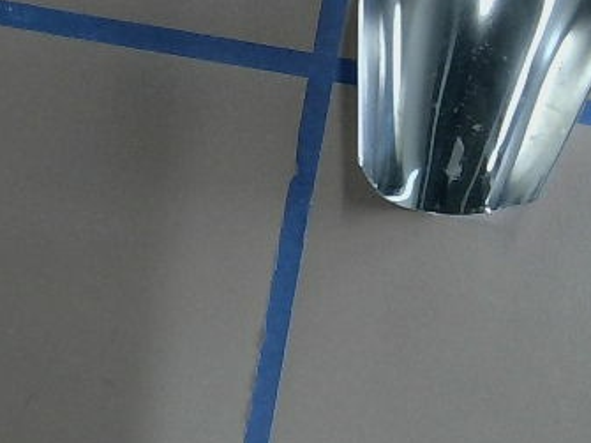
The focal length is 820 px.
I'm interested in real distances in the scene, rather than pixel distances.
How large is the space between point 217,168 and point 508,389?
0.146 m

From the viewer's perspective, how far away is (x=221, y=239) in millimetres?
324

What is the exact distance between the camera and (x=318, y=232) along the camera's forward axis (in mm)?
326

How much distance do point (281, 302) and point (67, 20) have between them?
0.461 feet

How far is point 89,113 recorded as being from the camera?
12.53 inches

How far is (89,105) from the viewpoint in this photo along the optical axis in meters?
0.318

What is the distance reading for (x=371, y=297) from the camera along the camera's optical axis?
329 mm

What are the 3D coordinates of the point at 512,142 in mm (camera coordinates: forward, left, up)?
(302, -79, 29)

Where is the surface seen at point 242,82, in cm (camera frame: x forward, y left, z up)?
(32.1, 2.1, 5.5)

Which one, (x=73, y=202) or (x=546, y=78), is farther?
(x=73, y=202)

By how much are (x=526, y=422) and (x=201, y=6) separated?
21.0 centimetres

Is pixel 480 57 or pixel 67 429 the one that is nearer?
pixel 480 57

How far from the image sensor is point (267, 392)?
32.7cm

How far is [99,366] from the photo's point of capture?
0.323m

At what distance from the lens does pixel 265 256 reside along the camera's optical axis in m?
0.325

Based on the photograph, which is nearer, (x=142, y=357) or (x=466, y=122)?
(x=466, y=122)

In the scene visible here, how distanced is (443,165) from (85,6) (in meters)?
0.152

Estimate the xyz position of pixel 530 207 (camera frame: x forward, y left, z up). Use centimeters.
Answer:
(33.1, -9.3, 0.6)

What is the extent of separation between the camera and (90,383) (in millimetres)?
323

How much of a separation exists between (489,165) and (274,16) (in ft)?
0.331

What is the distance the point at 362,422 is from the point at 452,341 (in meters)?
0.048
